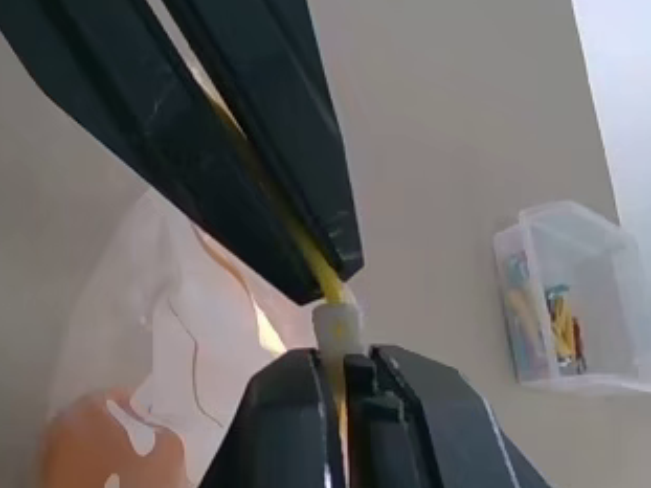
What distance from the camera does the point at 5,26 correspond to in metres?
0.103

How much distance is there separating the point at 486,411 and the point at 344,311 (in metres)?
0.030

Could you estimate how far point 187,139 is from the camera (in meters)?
0.103

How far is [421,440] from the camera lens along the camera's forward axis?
2.82 inches

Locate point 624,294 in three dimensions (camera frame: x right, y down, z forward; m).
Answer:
(0.191, 0.033, 0.540)

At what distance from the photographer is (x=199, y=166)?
10.3cm

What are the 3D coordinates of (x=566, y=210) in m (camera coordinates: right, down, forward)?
(0.142, -0.019, 0.499)

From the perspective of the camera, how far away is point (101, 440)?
0.719 feet

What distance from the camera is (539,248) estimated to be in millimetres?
501

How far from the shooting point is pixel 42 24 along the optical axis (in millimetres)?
102

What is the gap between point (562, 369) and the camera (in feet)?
1.610

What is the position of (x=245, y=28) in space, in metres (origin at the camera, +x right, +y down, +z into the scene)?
(-0.010, -0.027, 0.102)

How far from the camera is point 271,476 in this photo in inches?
2.63

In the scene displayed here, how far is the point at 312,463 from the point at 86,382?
17.4cm

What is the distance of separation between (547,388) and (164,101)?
1.346ft
